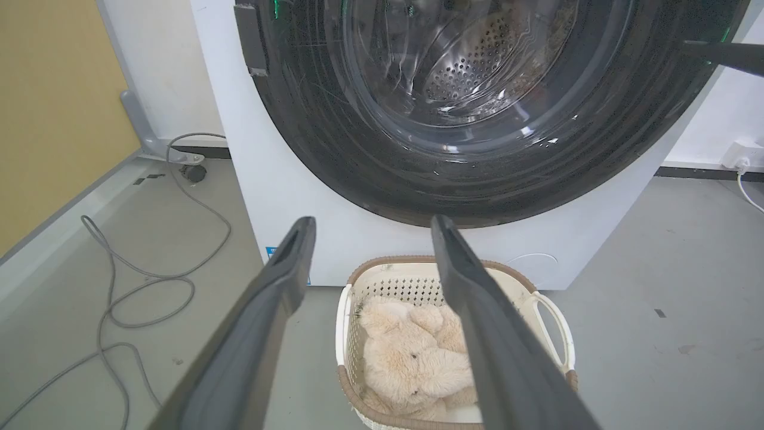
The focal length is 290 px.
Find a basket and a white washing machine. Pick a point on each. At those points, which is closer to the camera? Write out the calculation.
Basket: at (401, 278), depth ≈ 50.8 cm
White washing machine: at (481, 111), depth ≈ 40.7 cm
Depths: 40.7 < 50.8
Answer: white washing machine
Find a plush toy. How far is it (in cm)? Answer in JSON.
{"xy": [418, 372], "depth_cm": 37.1}
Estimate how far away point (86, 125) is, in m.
0.716
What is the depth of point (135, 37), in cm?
77.7
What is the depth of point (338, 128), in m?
0.352
